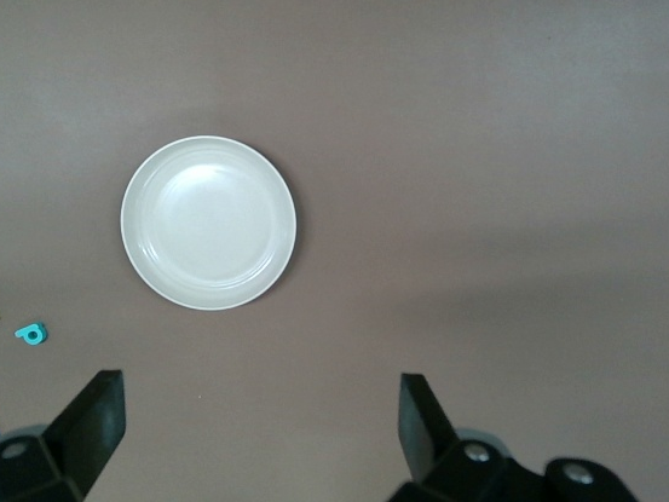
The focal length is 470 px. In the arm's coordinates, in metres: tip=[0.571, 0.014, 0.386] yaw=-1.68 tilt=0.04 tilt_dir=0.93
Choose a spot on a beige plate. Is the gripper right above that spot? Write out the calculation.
Beige plate: pixel (209, 223)
Spot straight below the gripper: (296, 235)
Error right in the image: about -0.101 m
Error up in the image: about 0.013 m
Image right, in the arm's axes = (cos(yaw), sin(yaw)) = (cos(-1.68), sin(-1.68)) = (-0.109, -0.994)
Image up, in the arm's axes = (-sin(yaw), cos(yaw)) = (0.994, -0.109)
Move = error right * image right + error up * image up = -0.101 * (-0.109, -0.994) + 0.013 * (0.994, -0.109) = (0.024, 0.099) m
Goal = tip + move = (0.571, 0.014) + (0.024, 0.099) = (0.595, 0.113) m
Distance to move = sqrt(0.024^2 + 0.099^2) = 0.102 m
Lined up (within 0.02 m)? 0.102 >= 0.02, so no
